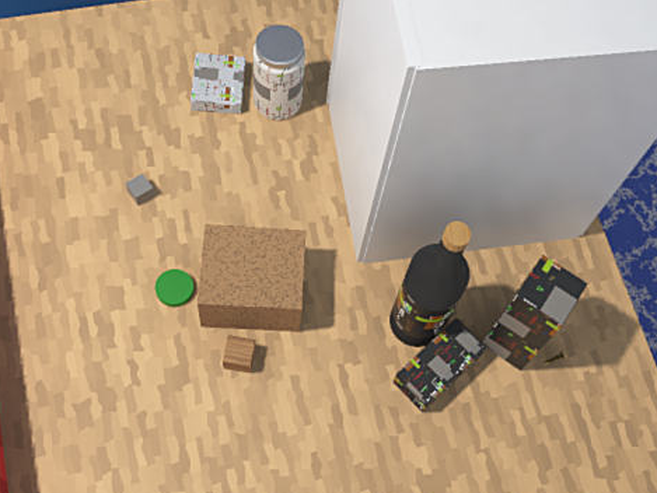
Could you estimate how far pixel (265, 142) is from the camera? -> 5 feet.
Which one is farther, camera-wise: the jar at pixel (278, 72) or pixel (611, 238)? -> Pixel (611, 238).
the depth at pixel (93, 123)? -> 5 feet.
